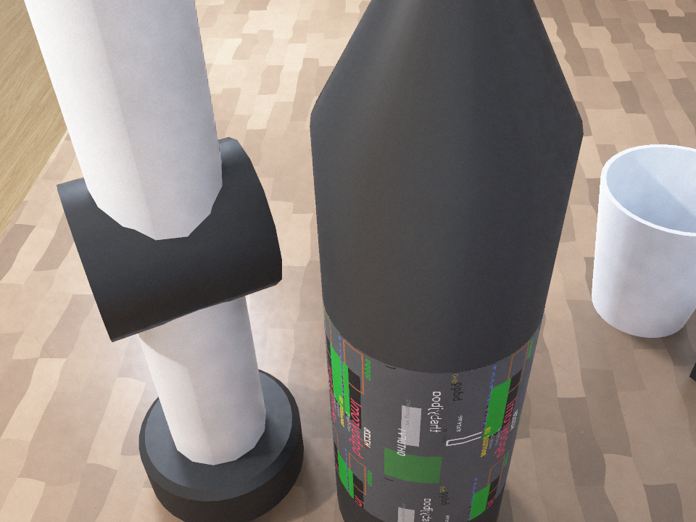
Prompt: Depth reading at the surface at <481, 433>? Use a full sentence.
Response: The camera is separated from the surface at <481, 433> by 29.0 centimeters.

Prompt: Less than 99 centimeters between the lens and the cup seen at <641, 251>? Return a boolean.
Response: true

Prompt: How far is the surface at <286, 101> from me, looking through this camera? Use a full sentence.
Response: The surface at <286, 101> lies at roughly 69.9 centimeters from the camera.

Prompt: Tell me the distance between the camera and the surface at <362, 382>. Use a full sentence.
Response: From the lens, the surface at <362, 382> is about 27.9 centimeters away.

